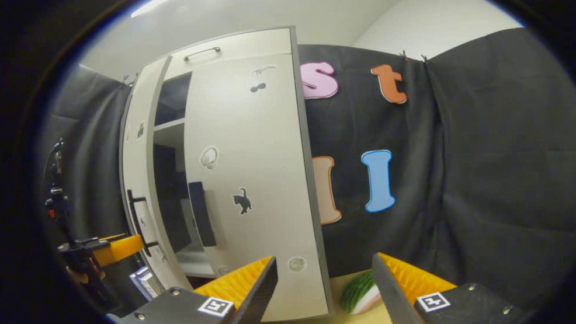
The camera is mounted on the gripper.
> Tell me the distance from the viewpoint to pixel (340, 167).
It's 79.7 centimetres away.
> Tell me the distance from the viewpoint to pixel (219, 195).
It's 38.5 centimetres away.
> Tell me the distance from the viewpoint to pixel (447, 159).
It's 69.1 centimetres away.
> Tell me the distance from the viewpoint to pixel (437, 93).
It's 72.5 centimetres away.
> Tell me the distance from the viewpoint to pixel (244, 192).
It's 39.0 centimetres away.
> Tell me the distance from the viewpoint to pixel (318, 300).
It's 37.1 centimetres away.
